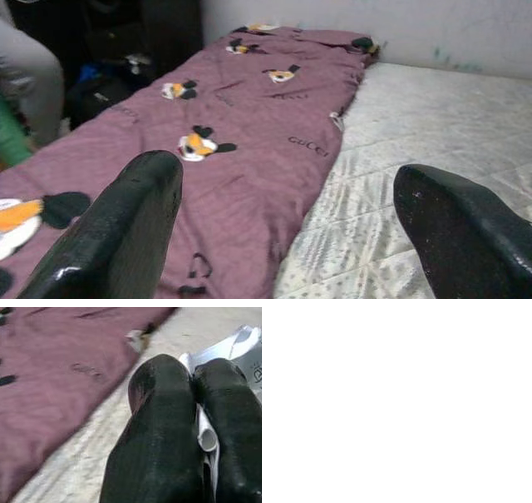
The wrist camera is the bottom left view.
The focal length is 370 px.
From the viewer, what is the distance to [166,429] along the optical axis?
63 millimetres

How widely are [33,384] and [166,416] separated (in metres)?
0.709

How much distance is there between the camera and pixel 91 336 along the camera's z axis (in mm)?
856

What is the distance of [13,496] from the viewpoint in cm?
56.5

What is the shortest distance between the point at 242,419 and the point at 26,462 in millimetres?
554

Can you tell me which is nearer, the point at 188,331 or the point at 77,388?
the point at 77,388

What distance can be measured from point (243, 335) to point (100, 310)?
881 mm

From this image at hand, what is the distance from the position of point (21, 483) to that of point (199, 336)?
488 millimetres

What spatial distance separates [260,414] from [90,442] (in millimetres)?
563

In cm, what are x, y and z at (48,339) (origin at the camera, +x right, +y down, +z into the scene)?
(-19.8, -15.7, 88.4)

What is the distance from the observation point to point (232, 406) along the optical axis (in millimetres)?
71

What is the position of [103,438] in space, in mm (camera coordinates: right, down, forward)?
(-45, 54, 624)

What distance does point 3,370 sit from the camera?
2.682 ft

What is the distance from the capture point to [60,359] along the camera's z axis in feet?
2.635

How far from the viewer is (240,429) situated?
65mm

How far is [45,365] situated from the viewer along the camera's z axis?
0.798 metres

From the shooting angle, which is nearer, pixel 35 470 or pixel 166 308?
pixel 35 470

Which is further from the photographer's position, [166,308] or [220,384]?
[166,308]

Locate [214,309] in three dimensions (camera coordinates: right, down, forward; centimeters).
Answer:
(21.6, -24.6, 91.1)

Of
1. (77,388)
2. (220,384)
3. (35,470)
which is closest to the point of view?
(220,384)

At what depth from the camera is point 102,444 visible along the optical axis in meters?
0.613

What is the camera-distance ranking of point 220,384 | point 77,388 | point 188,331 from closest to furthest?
point 220,384, point 77,388, point 188,331
